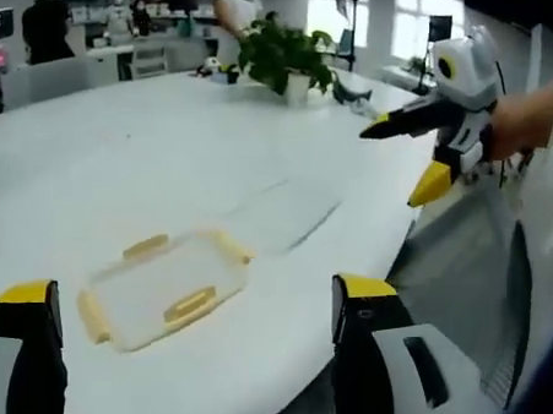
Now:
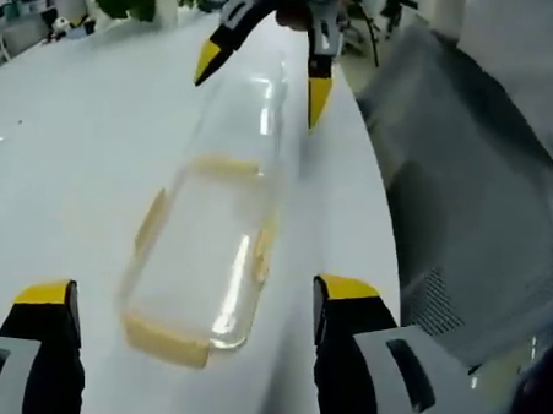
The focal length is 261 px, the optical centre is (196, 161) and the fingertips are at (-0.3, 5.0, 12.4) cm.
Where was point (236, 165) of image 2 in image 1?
[231, 248]
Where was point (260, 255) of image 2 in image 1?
[180, 310]
